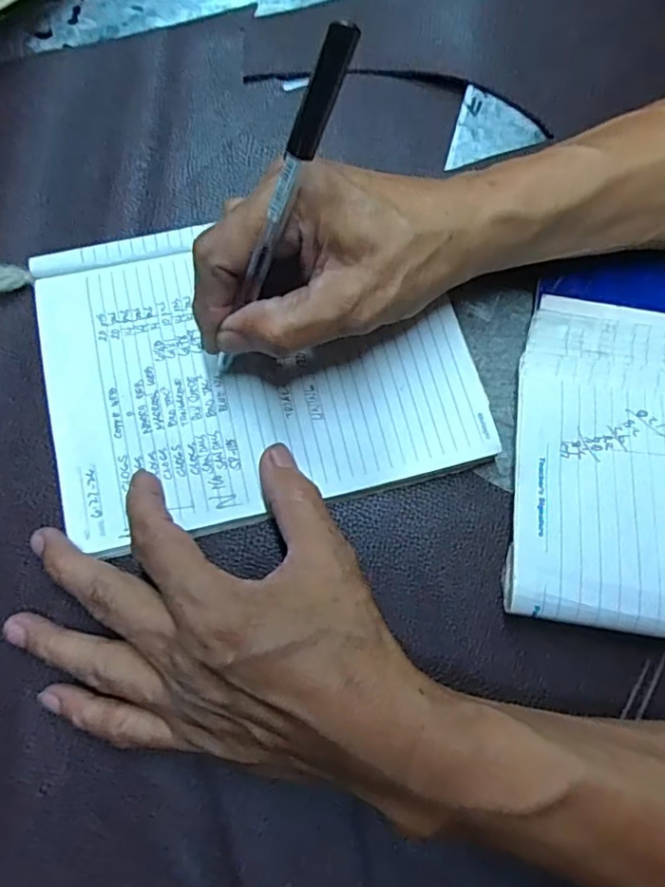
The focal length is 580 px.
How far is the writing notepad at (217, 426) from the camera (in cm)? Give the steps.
Edges: (48, 414), (462, 332)
Physical size across the view ~ 20.2 cm
Size in the image = sqrt((462 - 48)**2 + (414 - 332)**2) = 422 px
Depth = focal length * physical size / size in the image = 580 * 20.2 / 422 = 27.8 cm
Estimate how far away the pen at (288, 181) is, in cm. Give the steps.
Edges: (348, 24), (242, 307)
Physical size across the view ~ 11.5 cm
Size in the image = sqrt((348 - 242)**2 + (307 - 24)**2) = 302 px
Depth = focal length * physical size / size in the image = 580 * 11.5 / 302 = 22.1 cm
